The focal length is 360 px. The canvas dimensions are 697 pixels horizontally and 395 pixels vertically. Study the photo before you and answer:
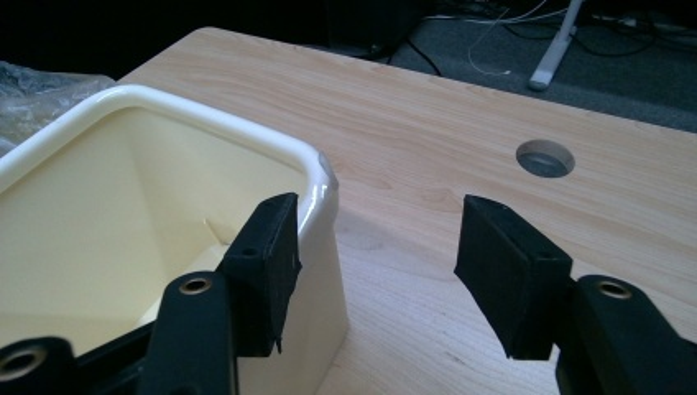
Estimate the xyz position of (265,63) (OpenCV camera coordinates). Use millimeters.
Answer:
(-114, -184, 492)

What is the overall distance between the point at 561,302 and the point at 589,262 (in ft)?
0.782

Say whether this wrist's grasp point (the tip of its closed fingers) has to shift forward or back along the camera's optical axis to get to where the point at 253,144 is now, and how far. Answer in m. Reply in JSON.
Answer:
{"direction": "forward", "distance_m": 0.054}

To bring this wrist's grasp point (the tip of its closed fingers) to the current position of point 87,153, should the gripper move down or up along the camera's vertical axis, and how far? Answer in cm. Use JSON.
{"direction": "up", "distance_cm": 3.1}

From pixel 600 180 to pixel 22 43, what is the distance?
3.359 ft

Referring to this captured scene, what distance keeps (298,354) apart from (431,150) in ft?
0.783

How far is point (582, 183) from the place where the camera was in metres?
0.307

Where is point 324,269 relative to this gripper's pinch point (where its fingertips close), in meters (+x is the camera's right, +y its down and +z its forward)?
(-0.020, 0.029, 0.065)

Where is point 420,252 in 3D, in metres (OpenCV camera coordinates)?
(0.057, 0.044, 0.283)

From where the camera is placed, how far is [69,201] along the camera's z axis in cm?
20.1

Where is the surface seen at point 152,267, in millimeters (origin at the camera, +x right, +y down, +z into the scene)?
(-144, 52, 262)

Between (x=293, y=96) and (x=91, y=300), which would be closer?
(x=91, y=300)

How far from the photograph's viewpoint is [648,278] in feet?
0.822

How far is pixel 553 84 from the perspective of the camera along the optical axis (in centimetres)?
138.1

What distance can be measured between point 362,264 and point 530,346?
213 millimetres

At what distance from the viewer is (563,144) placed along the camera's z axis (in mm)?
338

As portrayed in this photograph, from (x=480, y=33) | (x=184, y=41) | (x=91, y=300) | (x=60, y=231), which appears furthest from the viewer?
(x=480, y=33)

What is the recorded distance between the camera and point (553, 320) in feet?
0.233

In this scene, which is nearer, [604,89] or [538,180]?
[538,180]

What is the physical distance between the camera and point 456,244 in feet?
0.934

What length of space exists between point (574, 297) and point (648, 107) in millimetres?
1589

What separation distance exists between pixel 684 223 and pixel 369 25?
4.774 ft

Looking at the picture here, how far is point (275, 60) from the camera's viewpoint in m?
0.493

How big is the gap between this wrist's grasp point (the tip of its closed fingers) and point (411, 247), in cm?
18.3

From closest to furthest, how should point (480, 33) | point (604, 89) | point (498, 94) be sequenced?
point (498, 94)
point (604, 89)
point (480, 33)

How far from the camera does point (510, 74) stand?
1.452 metres

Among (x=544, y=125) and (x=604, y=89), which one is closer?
(x=544, y=125)
